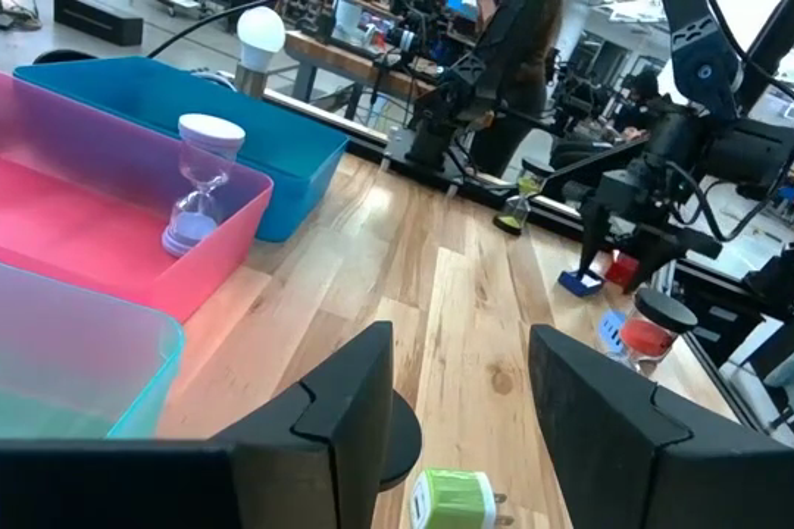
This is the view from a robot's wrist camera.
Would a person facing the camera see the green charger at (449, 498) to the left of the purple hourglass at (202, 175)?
yes
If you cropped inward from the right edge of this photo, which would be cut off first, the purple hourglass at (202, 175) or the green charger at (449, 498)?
the green charger
